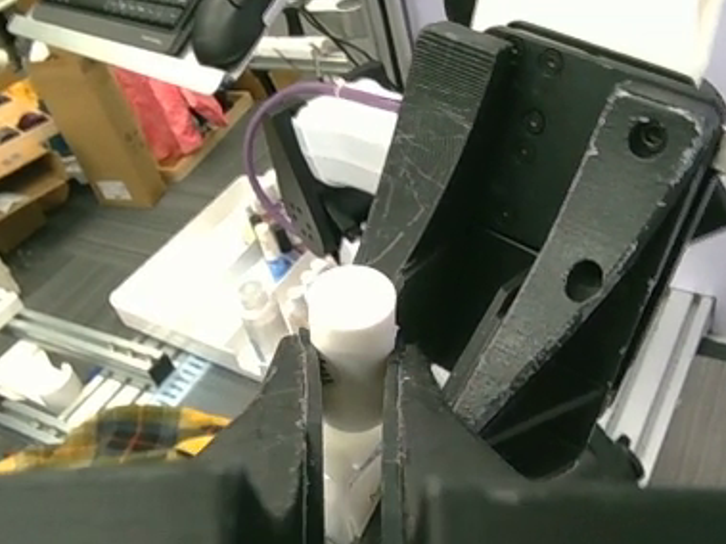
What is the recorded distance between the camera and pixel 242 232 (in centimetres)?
93.1

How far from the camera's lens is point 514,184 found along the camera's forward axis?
19.0 centimetres

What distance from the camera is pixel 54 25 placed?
789 millimetres

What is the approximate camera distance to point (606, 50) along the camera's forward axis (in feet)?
0.582

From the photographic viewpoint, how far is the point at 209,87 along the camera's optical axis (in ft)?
1.914

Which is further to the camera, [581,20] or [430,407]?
[581,20]

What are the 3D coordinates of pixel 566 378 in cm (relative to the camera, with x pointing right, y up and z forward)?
(5.1, -2.7, 18.7)

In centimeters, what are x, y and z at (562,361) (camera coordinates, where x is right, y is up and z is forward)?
(5.0, -2.2, 18.7)

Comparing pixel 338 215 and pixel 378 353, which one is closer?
pixel 378 353

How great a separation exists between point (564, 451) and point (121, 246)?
2524 millimetres

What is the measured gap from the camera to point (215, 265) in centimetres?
89.8

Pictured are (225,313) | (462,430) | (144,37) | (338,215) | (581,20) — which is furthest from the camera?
(225,313)

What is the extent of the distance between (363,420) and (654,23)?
0.112 m

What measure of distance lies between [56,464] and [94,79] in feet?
6.583

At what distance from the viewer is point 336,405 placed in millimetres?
139

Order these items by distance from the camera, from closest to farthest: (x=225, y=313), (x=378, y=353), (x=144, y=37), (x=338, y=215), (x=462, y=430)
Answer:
(x=462, y=430) → (x=378, y=353) → (x=338, y=215) → (x=144, y=37) → (x=225, y=313)

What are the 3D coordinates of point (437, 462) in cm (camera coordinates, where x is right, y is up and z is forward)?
(0.8, -2.2, 8.5)

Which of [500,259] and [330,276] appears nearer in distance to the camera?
[330,276]

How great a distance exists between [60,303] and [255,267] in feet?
5.638

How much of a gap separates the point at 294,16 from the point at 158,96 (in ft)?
6.885

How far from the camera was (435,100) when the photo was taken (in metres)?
0.178

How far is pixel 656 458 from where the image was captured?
620mm

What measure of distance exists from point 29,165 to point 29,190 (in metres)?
0.105
